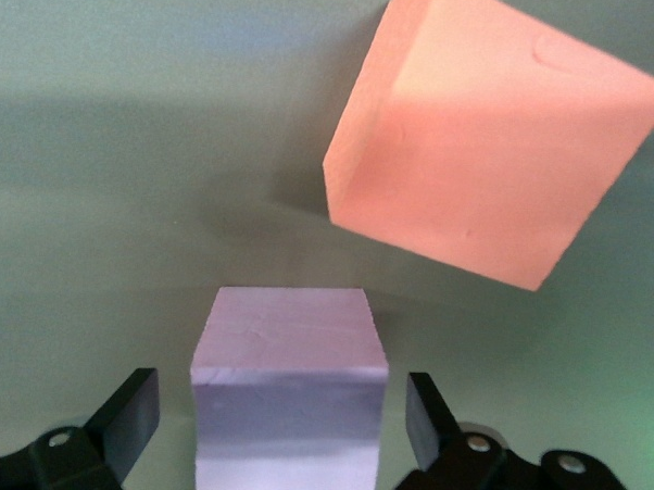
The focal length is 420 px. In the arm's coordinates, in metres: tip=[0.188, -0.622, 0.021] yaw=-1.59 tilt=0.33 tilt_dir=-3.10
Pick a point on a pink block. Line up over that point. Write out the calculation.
Pink block: at (286, 377)
Where the gripper would land: (283, 393)
Offset right in the picture ~ 0.002 m
Offset up in the picture ~ 0.034 m
Picture right, in the arm's axes = (cos(yaw), sin(yaw)) = (cos(-1.59), sin(-1.59)) = (-0.019, -1.000)
Picture up, in the arm's axes = (-sin(yaw), cos(yaw)) = (1.000, -0.019)
Move = offset right * picture right + offset up * picture up = 0.002 * (-0.019, -1.000) + 0.034 * (1.000, -0.019) = (0.034, -0.003) m
Target = tip + move = (0.188, -0.622) + (0.034, -0.003) = (0.222, -0.625) m
Distance to move = sqrt(0.034**2 + (-0.003)**2) = 0.034 m
Lined up before moving (within 0.02 m)? 0.034 >= 0.02, so no
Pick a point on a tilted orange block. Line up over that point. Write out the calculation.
Tilted orange block: at (479, 130)
Where the gripper would land: (283, 393)
Offset right in the picture ~ 0.050 m
Offset up in the picture ~ 0.105 m
Picture right, in the arm's axes = (cos(yaw), sin(yaw)) = (cos(-1.59), sin(-1.59)) = (-0.019, -1.000)
Picture up, in the arm's axes = (-sin(yaw), cos(yaw)) = (1.000, -0.019)
Move = offset right * picture right + offset up * picture up = 0.050 * (-0.019, -1.000) + 0.105 * (1.000, -0.019) = (0.104, -0.052) m
Target = tip + move = (0.188, -0.622) + (0.104, -0.052) = (0.292, -0.674) m
Distance to move = sqrt(0.104**2 + (-0.052)**2) = 0.116 m
Lined up before moving (within 0.02 m)? 0.116 >= 0.02, so no
